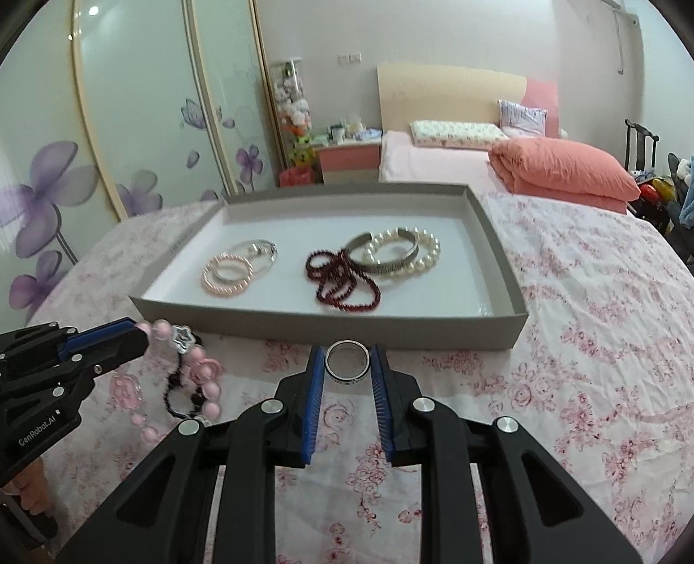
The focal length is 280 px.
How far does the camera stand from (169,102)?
0.92m

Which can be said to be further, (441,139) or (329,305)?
(441,139)

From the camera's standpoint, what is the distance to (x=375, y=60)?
1.57 meters

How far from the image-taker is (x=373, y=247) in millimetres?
256

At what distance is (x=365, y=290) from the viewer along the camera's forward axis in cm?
22.0

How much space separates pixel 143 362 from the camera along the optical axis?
185 millimetres

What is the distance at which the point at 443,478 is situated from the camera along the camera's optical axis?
4.9 cm

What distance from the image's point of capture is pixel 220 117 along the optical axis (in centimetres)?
131.6

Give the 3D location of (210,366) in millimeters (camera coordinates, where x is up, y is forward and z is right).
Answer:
(-60, 174, -98)

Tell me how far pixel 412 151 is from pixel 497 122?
2.976 ft

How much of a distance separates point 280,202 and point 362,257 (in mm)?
160

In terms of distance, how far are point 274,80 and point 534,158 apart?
1.86m

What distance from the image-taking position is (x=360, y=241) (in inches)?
10.34

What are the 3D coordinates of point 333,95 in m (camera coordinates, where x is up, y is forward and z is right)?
(1.455, 1.801, -0.104)

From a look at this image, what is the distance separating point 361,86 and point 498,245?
6.948 feet

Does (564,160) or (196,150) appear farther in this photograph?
(196,150)

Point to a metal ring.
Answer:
[347,364]

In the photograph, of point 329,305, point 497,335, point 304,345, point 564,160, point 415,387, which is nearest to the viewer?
point 415,387
